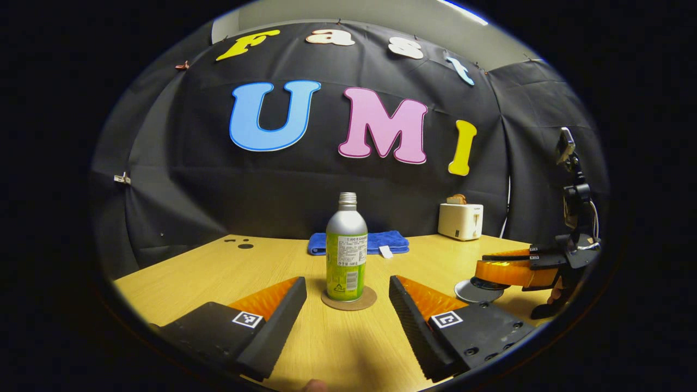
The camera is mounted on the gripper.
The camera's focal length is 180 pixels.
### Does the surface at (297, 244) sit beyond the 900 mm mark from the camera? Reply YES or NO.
NO

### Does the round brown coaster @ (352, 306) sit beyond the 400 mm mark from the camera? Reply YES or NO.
NO

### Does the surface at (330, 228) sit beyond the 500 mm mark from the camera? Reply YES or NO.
NO

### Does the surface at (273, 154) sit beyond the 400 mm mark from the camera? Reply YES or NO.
YES

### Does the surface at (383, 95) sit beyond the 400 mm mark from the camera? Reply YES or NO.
YES

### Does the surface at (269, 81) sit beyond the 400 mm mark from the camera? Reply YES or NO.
YES

